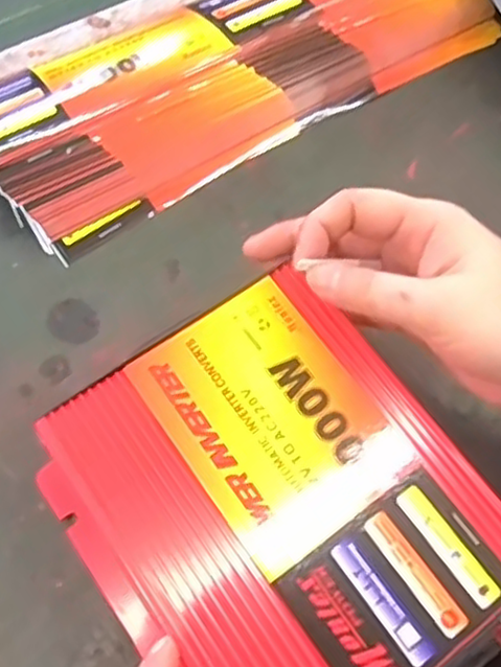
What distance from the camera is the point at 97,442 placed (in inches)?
11.94

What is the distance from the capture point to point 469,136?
45.4 cm

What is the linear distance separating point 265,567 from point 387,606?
0.049 metres

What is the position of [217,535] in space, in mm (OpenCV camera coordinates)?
(-14, 81, 294)

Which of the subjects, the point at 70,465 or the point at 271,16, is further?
the point at 271,16

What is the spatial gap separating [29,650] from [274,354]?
17.5 cm

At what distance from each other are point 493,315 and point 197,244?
185mm

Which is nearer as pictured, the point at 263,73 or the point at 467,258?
the point at 467,258

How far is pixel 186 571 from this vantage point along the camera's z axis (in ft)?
0.944

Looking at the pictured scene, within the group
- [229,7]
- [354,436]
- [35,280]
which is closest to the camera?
[354,436]

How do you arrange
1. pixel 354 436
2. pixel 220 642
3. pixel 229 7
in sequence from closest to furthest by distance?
pixel 220 642 → pixel 354 436 → pixel 229 7

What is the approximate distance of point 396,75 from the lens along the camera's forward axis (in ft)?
1.507

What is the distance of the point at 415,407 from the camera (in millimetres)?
320

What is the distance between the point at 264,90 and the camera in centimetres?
42.6

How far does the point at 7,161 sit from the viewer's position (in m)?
0.389

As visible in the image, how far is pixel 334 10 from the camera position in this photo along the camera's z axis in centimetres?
43.9

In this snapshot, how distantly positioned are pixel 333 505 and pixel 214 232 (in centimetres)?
18.0

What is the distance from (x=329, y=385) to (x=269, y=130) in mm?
186

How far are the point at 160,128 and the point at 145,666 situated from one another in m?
0.279

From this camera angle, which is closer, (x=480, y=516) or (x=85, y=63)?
(x=480, y=516)

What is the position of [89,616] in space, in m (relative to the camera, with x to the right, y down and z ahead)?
(-0.075, 0.132, 0.340)

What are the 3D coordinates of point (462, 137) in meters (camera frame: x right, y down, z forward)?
(0.134, -0.124, 0.454)

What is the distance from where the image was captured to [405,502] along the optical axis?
11.95 inches
